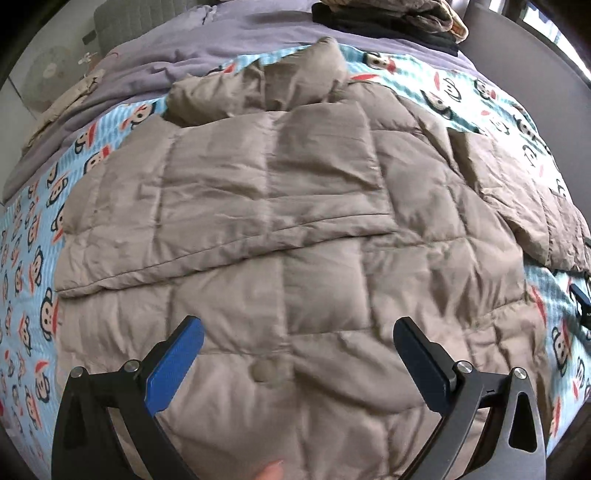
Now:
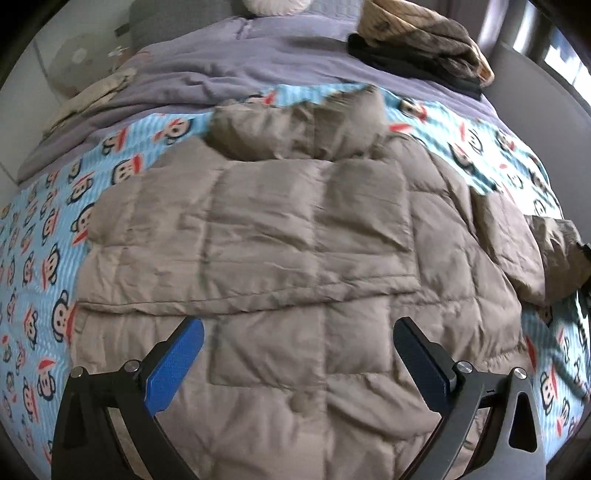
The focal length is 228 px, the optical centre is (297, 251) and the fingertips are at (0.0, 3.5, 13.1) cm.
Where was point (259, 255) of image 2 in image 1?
[210, 209]
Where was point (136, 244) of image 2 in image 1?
[100, 224]
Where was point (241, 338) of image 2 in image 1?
[193, 299]
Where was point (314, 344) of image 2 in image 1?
[272, 298]
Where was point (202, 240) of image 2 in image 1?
[156, 205]
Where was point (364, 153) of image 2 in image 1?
[322, 99]
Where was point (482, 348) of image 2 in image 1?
[482, 295]
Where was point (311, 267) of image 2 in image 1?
[264, 213]
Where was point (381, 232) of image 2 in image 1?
[342, 169]
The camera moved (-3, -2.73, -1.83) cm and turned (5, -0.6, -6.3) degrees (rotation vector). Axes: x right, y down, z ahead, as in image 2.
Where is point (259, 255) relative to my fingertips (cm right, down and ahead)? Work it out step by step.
Match in image 1: (210, 209)
Lens distortion: too large to triangulate
Depth ~ 17.6 cm
Right of the camera = (x - centre x) * depth / focal length = (259 - 297) * 17.6 / 228 = -2.9 cm
Down from the camera = (y - centre y) * depth / focal length = (255 - 251) * 17.6 / 228 = 0.3 cm
From the fingertips = (right, down, depth) - fingertips = (-2.9, 0.3, 17.6) - (0.0, 3.5, 13.1) = (-2.9, -3.2, 4.5) cm
Between the fingers? no
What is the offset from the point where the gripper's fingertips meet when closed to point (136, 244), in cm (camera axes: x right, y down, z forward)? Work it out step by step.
Match in image 1: (100, 224)
Lens distortion: too large to triangulate
Depth ~ 18.1 cm
Right of the camera ~ -15.7 cm
Down from the camera ~ -0.7 cm
From the fingertips = (right, down, depth) - fingertips = (-15.7, -0.7, 18.1) - (0.0, 3.5, 13.1) = (-15.7, -4.2, 5.0) cm
Between the fingers? no
